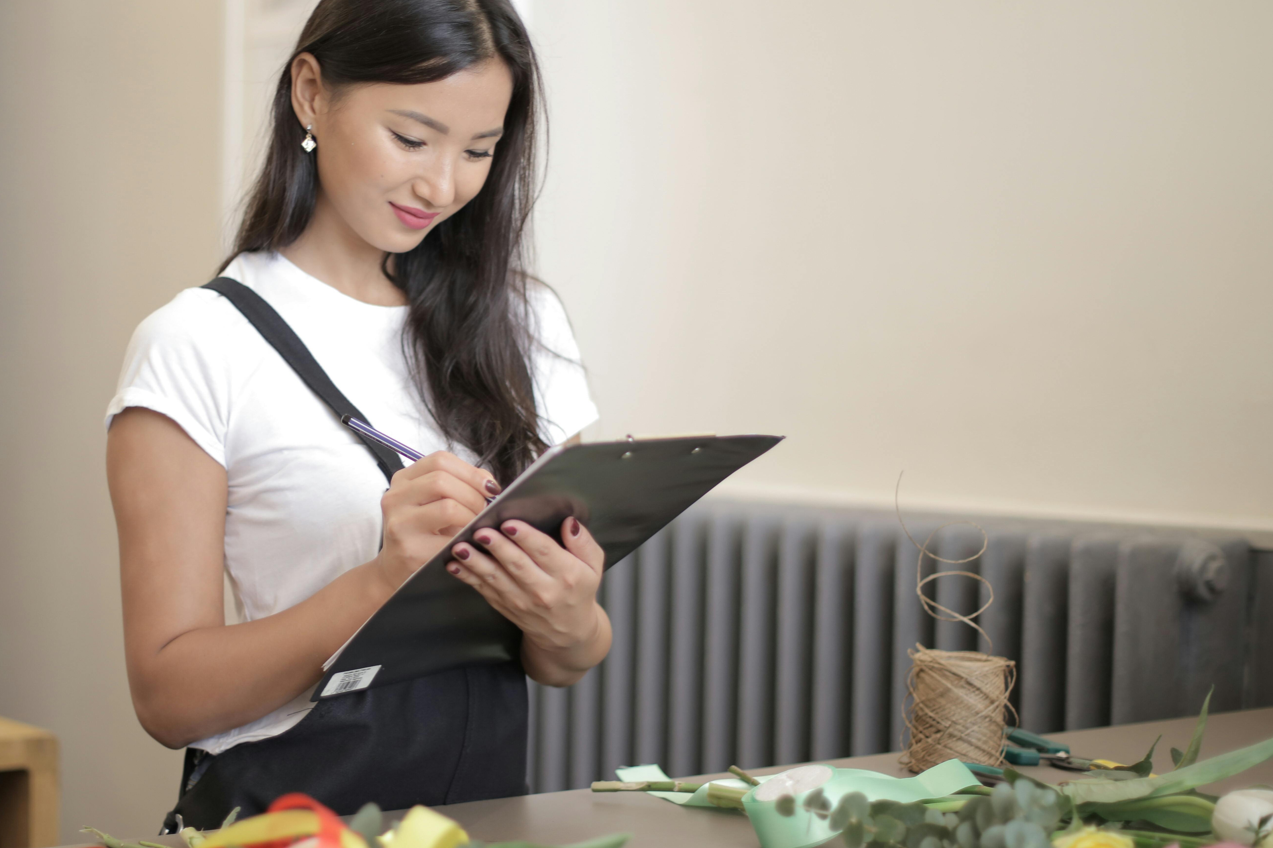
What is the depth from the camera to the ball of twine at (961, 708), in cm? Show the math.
Edges: (917, 645), (917, 772)
Actual size across the line of sight ~ 9.7 cm
Size in pixels = 772 - 645 = 127 px
Focal length ~ 1620 px
Distance from the camera = focal length * actual size / size in pixels = 1620 * 9.7 / 127 = 123.7 cm
